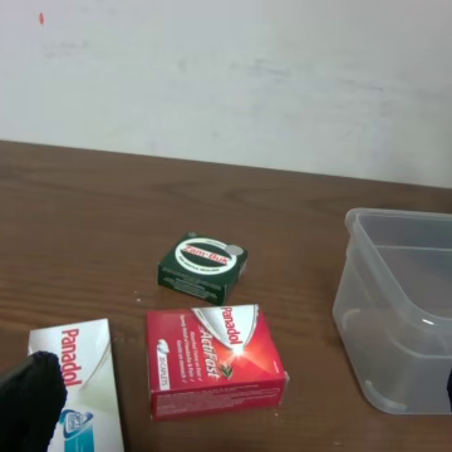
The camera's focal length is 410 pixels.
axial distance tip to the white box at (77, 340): 0.136m.
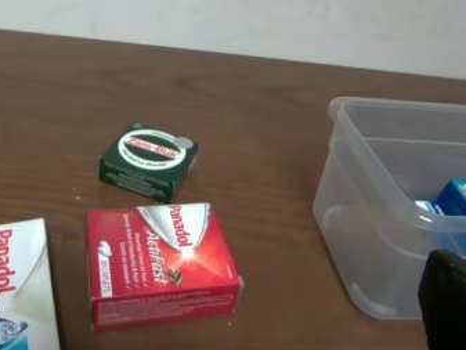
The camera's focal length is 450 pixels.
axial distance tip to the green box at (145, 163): 0.233m.
